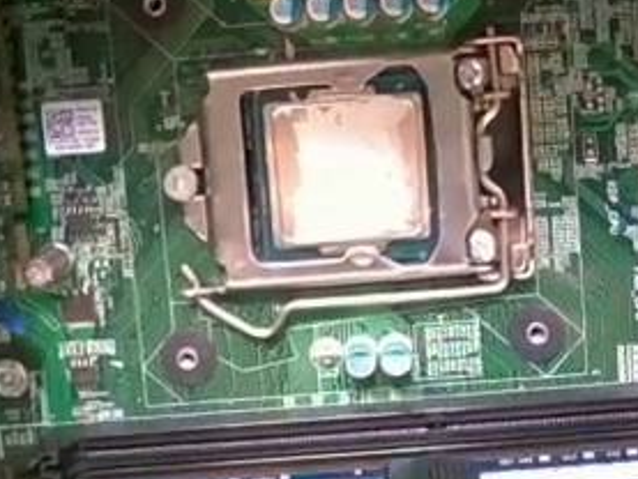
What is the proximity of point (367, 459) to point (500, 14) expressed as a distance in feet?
0.32

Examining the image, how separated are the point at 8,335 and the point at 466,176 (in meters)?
0.10

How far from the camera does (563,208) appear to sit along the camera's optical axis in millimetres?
190

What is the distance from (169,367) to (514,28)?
0.336 feet

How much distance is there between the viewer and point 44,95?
0.637ft

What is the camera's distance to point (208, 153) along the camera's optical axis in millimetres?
189

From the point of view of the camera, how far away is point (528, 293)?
19.3 cm

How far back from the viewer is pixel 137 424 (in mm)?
199

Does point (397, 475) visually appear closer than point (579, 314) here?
Yes

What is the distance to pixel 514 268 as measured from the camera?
0.614 ft

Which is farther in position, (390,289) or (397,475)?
(390,289)

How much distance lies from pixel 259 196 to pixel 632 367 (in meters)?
0.09

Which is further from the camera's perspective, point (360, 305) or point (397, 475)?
point (360, 305)

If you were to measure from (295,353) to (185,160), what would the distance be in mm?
47

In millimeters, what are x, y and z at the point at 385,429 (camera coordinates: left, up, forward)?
(-14, -40, 193)

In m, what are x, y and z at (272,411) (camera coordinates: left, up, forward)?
(0.010, -0.037, 0.198)

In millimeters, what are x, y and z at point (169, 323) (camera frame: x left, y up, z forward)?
(32, -18, 198)

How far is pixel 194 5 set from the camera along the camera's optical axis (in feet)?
0.62

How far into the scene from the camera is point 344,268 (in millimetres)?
190

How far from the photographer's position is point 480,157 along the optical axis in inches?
7.34
